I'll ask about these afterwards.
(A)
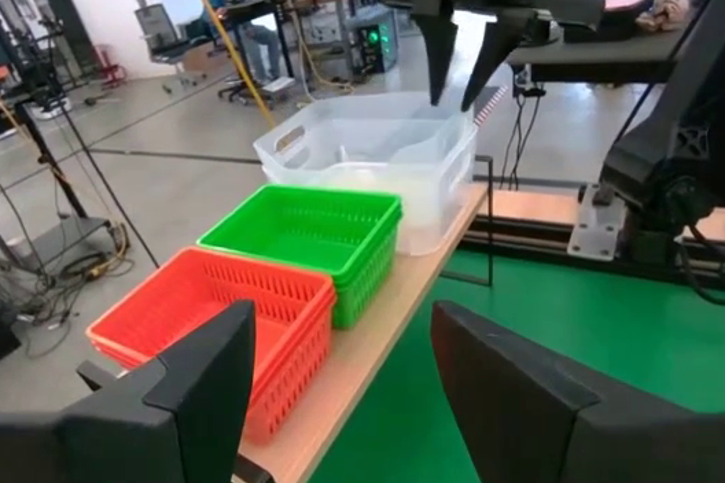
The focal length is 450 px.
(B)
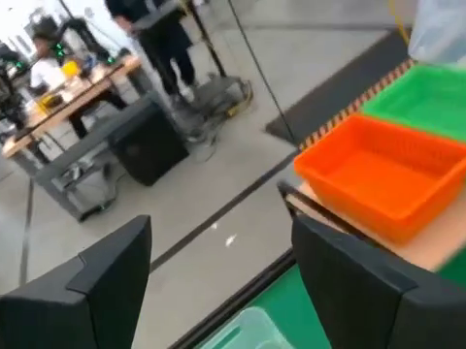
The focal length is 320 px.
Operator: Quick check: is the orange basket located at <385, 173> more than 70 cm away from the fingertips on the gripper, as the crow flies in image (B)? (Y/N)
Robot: N.
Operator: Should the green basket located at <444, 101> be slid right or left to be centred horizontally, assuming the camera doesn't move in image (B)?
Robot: Left.
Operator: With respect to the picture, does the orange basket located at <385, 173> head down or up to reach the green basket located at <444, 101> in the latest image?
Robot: Up.
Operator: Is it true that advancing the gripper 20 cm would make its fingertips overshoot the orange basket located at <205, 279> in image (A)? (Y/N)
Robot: N.
